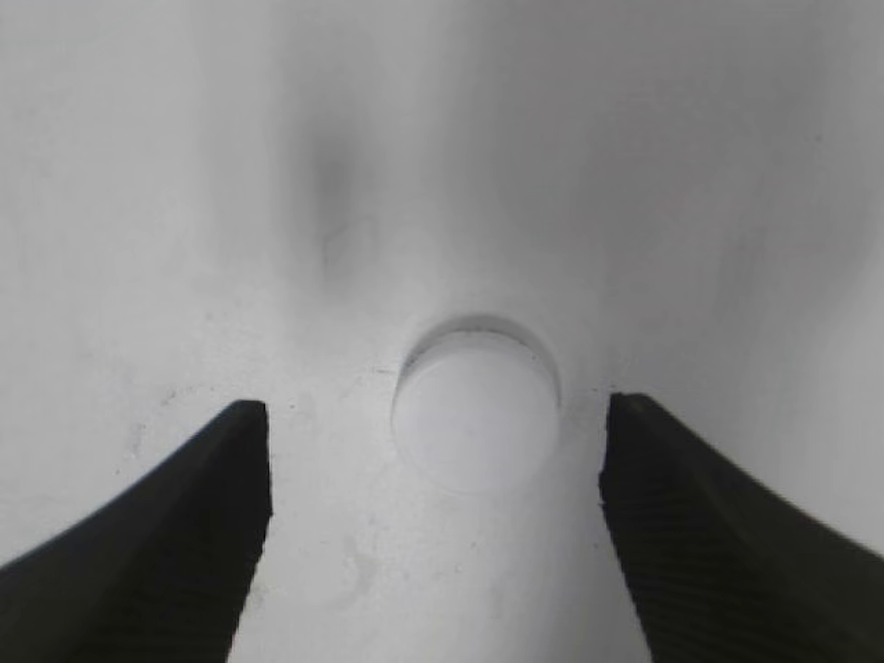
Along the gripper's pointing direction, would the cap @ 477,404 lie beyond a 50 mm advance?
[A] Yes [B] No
[B]
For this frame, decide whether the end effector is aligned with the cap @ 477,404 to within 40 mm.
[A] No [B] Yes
[B]
